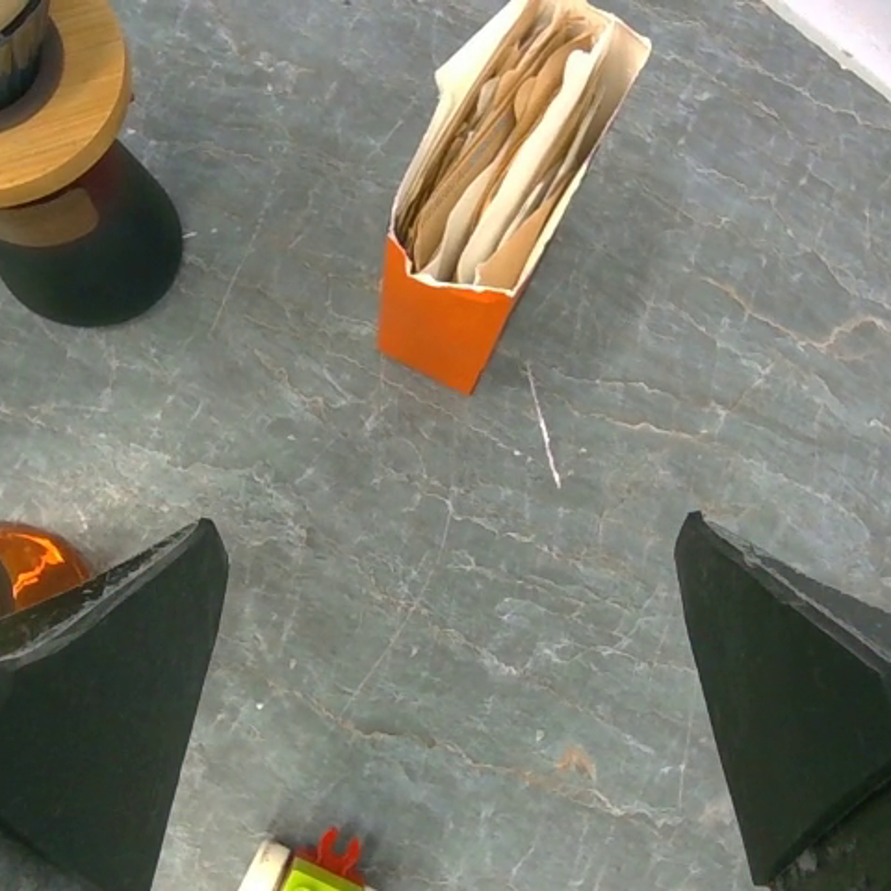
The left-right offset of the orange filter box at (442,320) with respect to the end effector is 5mm left.
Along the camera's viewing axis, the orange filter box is 332mm out.
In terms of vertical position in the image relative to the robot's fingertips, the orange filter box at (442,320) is further up.
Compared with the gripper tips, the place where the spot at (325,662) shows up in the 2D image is lower.
